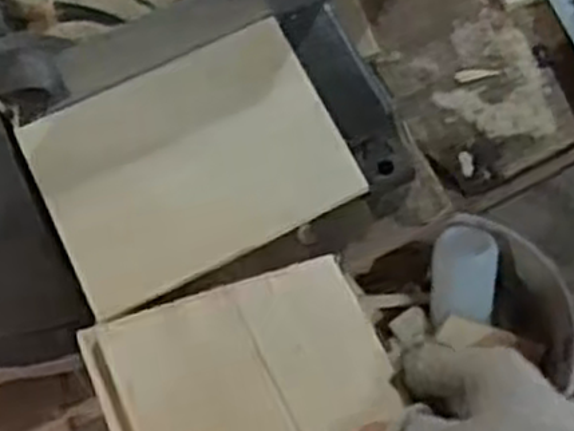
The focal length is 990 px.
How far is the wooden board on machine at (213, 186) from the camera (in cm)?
61.1
